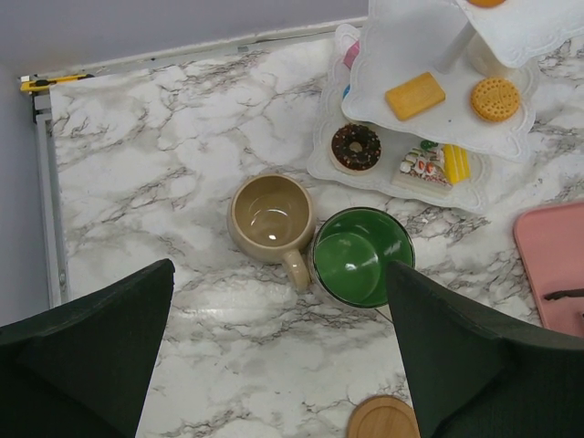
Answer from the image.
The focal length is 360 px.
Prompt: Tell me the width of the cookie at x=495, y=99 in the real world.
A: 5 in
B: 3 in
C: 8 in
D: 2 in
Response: D

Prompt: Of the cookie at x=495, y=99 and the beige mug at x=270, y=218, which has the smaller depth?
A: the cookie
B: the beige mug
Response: A

